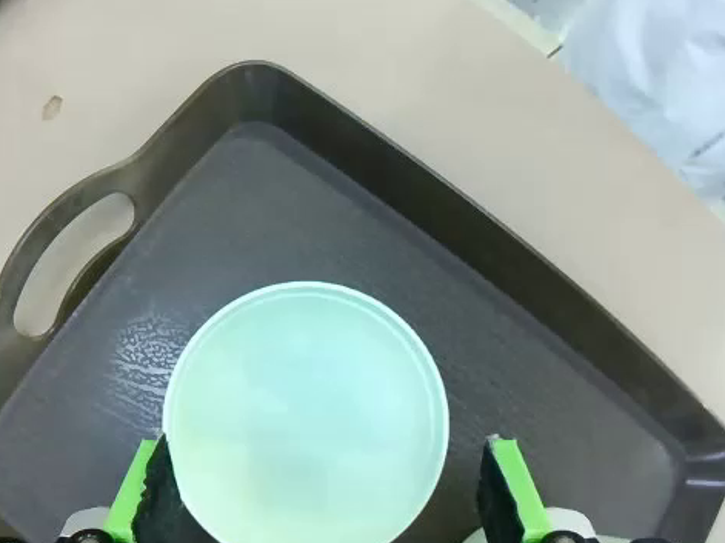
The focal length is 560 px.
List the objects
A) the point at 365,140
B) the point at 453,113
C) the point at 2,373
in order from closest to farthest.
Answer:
the point at 2,373 < the point at 365,140 < the point at 453,113

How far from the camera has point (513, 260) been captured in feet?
0.926

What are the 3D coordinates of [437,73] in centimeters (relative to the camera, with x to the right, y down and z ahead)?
(4.7, -12.0, 32.3)

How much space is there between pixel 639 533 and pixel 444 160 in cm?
24.9

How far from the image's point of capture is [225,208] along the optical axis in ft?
0.884

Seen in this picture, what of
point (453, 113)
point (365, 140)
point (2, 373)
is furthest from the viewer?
point (453, 113)

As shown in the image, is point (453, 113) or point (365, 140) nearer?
point (365, 140)

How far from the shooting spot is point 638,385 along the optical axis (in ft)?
0.957

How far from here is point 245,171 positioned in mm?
276

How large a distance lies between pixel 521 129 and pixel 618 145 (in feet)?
0.252

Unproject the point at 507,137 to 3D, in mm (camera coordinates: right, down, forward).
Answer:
(88, -80, 323)

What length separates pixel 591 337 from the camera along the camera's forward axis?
0.288 m

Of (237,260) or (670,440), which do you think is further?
(670,440)

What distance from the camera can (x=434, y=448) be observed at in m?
0.216

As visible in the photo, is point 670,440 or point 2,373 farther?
point 670,440

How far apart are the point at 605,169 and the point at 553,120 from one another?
47 millimetres

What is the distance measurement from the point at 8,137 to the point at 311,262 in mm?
183

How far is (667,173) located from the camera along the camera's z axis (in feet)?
1.150

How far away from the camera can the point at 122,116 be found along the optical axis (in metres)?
0.274

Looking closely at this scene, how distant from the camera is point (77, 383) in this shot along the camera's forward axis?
23.4cm

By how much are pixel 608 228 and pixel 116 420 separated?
0.298 meters

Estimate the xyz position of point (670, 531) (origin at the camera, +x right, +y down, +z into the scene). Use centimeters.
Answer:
(19.4, 15.7, 28.3)

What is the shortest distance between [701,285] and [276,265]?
0.282m
